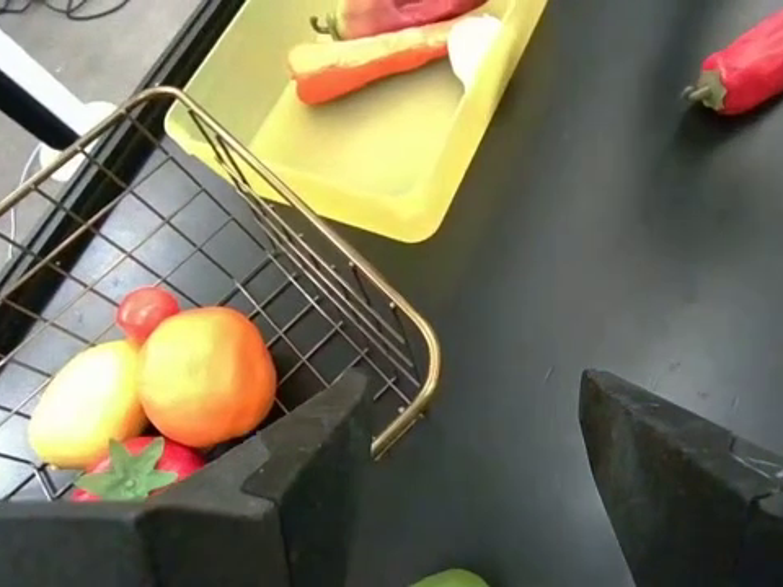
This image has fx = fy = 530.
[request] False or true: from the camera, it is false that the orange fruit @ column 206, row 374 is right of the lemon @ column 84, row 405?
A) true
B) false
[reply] B) false
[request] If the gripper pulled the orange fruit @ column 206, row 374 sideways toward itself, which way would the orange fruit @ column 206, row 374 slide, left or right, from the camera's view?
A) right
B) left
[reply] A) right
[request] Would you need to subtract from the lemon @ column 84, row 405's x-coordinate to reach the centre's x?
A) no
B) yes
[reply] A) no
